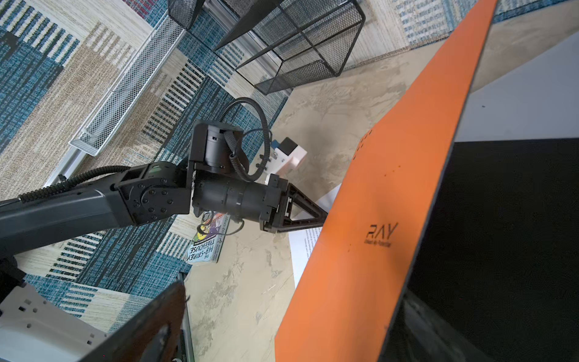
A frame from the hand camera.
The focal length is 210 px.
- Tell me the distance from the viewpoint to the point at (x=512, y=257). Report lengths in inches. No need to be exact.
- 7 in
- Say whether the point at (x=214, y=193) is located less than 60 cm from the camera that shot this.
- yes
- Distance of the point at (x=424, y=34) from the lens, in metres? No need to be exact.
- 0.38 m
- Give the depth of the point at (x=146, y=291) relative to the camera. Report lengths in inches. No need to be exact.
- 26 in
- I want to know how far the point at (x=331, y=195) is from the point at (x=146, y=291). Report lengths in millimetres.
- 696 mm
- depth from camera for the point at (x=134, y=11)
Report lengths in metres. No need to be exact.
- 0.52 m
